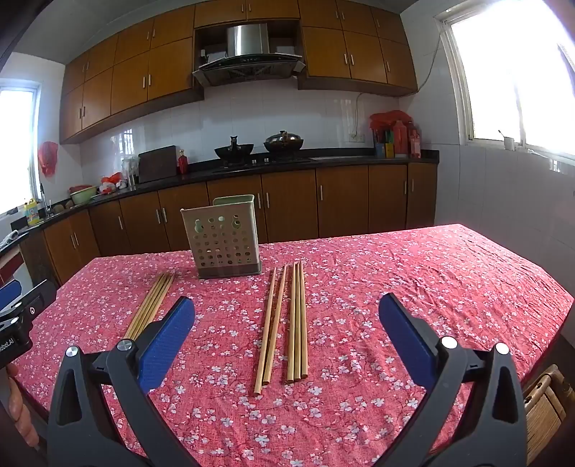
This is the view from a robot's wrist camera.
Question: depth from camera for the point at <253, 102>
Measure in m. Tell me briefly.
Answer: I'd say 1.81 m.

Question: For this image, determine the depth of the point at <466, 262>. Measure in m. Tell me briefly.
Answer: Around 0.38 m.

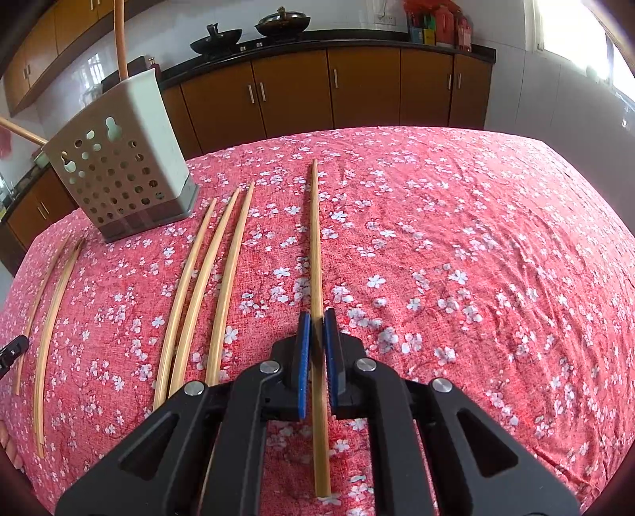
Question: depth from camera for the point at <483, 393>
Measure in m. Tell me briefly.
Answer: I'd say 0.09 m.

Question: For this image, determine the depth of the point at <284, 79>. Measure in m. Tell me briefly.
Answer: Around 1.01 m.

